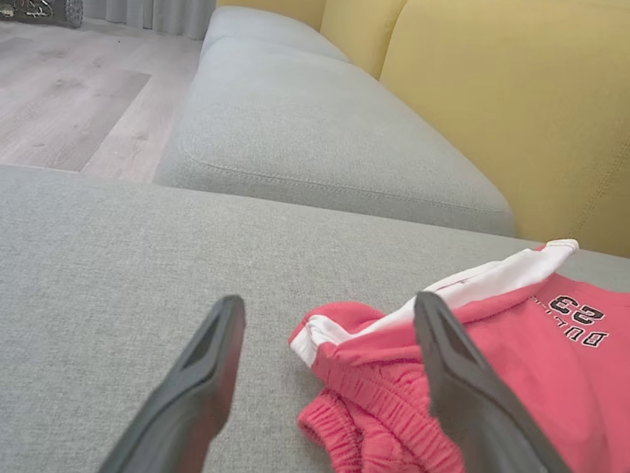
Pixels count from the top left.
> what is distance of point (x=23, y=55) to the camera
roughly 2.026m
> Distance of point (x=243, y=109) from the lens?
roughly 0.728m
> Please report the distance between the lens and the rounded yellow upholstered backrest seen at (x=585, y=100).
roughly 0.659m
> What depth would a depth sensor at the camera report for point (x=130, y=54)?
roughly 2.508m
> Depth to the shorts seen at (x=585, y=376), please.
roughly 0.218m
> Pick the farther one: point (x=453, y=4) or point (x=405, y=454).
point (x=453, y=4)
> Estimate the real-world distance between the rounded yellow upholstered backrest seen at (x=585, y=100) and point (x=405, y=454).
roughly 0.682m
